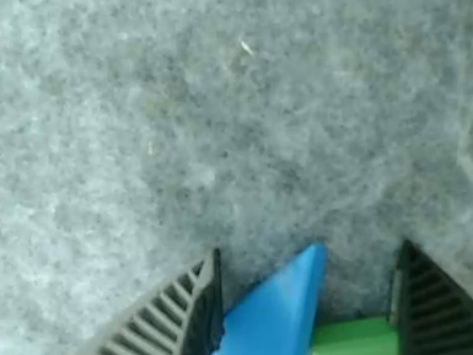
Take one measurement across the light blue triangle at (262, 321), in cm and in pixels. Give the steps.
Actual size ≈ 1.8 cm
Edges: (226, 315), (311, 331)
Size in the image = √((311 - 226)² + (331 - 315)²) = 86 px
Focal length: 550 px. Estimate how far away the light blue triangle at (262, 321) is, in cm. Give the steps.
Depth = focal length · actual size / size in the image = 550 · 1.8 / 86 = 11.5 cm
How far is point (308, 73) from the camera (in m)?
0.104
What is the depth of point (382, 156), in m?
0.108
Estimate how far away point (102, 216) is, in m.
0.113
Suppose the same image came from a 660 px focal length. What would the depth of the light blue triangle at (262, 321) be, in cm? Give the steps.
Depth = focal length · actual size / size in the image = 660 · 1.8 / 86 = 13.8 cm
